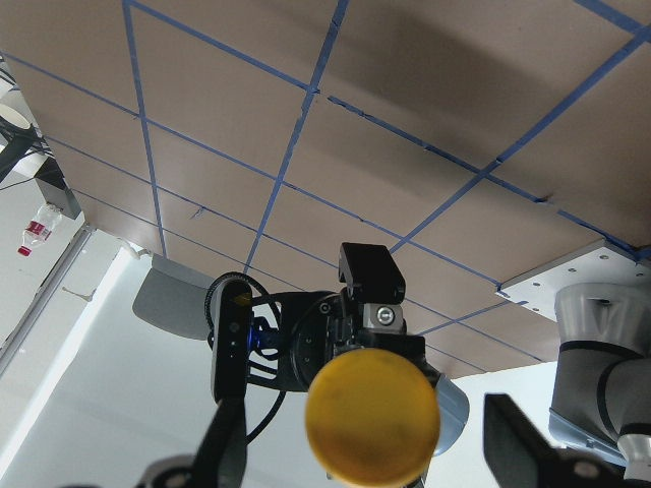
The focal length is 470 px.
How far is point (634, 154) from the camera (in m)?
0.49
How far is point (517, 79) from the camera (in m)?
0.46
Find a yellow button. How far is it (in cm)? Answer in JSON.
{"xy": [371, 409], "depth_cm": 22.9}
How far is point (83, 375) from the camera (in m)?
2.12
